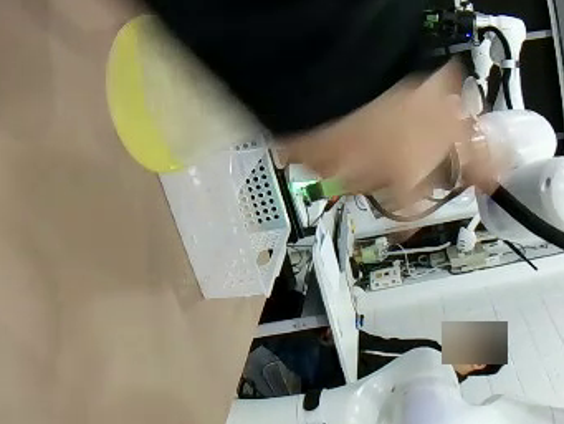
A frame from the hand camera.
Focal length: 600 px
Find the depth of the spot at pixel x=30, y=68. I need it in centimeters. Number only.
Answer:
41.7
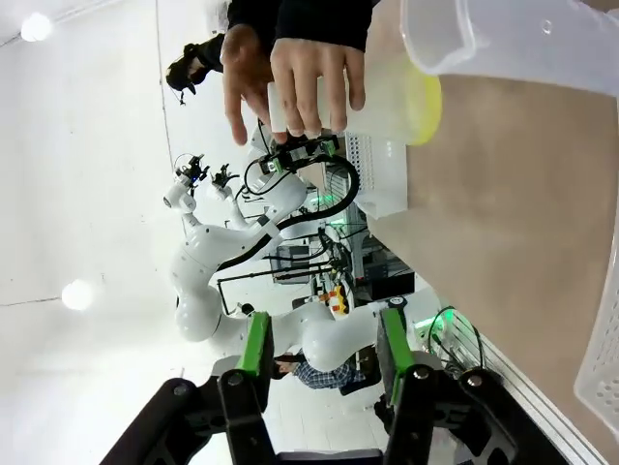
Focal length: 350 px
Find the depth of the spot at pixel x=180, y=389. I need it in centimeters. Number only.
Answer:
9.6
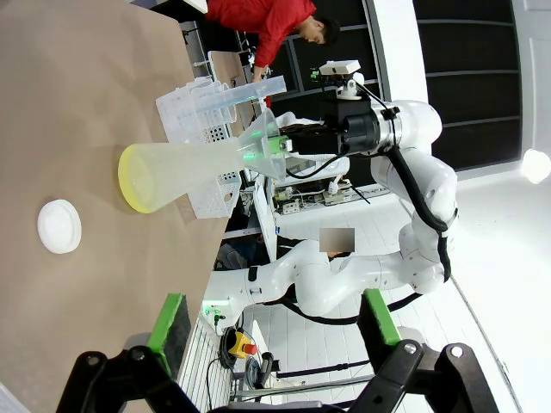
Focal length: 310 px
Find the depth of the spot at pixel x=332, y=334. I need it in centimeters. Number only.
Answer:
304.4
